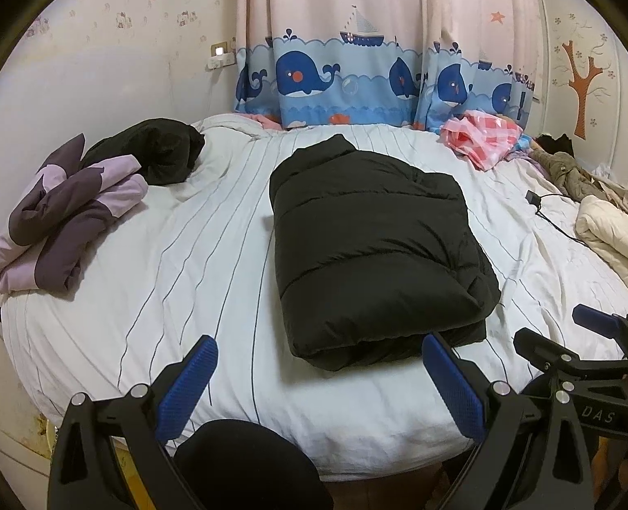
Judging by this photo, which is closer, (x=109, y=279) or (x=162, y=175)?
(x=109, y=279)

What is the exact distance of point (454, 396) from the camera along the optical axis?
73 mm

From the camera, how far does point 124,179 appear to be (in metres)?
0.41

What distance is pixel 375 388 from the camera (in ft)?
0.81

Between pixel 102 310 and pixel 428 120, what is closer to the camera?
pixel 102 310

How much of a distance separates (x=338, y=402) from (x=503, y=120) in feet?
4.19

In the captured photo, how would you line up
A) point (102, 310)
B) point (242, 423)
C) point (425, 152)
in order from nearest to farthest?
1. point (242, 423)
2. point (102, 310)
3. point (425, 152)

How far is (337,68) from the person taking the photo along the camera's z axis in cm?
92.6

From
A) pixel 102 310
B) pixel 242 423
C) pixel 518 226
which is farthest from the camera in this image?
pixel 518 226

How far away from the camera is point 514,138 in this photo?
0.75 meters

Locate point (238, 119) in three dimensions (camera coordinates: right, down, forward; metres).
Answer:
(-0.335, -0.603, 0.977)

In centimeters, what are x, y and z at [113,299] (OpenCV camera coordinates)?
(-33.4, 6.9, 31.8)

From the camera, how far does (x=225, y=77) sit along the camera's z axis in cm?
102.7

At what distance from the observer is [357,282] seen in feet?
0.70

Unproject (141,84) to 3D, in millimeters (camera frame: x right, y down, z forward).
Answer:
(-842, -851, 808)

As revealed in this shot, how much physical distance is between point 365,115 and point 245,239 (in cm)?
95.0

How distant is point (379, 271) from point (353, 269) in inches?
0.92

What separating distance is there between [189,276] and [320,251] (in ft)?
0.93

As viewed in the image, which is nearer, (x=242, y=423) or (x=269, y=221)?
(x=242, y=423)

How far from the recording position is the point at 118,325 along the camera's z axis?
0.29 m

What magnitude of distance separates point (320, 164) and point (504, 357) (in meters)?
0.40

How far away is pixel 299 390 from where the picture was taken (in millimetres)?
247

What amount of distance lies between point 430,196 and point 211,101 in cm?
128.6
